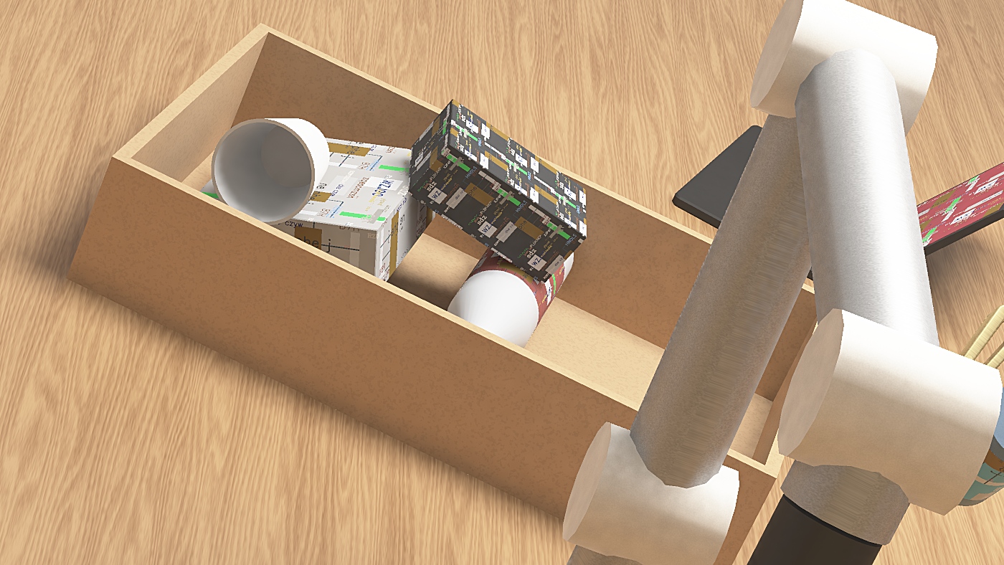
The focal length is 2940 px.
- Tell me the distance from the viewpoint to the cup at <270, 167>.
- Looks like 255 cm.
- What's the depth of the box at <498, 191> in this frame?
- 257 cm, roughly.
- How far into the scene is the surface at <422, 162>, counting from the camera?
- Its depth is about 259 cm.
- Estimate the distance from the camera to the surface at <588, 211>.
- Looks like 274 cm.
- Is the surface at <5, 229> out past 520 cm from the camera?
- no
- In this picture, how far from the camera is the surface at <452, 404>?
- The camera is 241 cm from the surface at <452, 404>.
